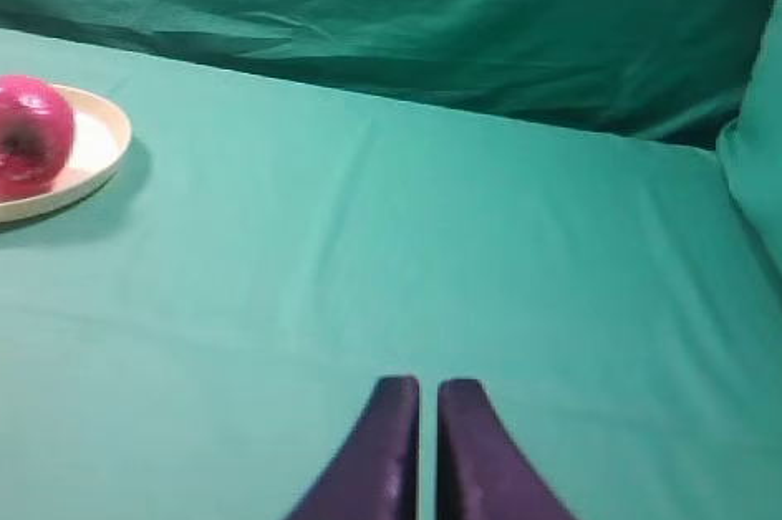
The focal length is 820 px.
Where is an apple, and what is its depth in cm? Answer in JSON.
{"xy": [14, 121], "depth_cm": 52.3}
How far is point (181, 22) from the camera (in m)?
0.787
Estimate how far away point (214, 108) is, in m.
0.701
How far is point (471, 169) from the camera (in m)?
0.657
